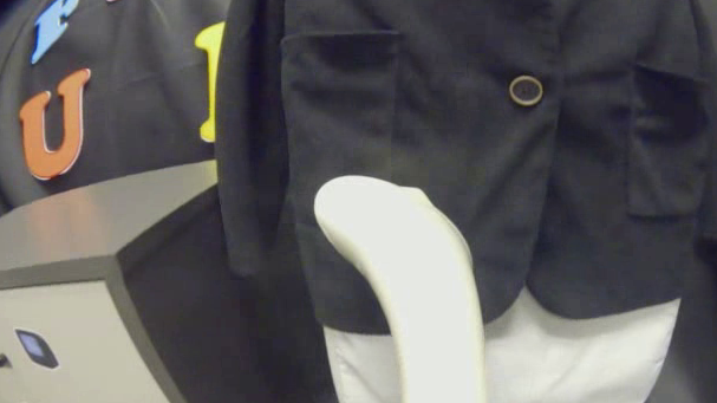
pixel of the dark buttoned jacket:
448,77
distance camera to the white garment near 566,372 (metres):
0.240
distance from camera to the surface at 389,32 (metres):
0.224
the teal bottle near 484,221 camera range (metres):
no teal bottle visible
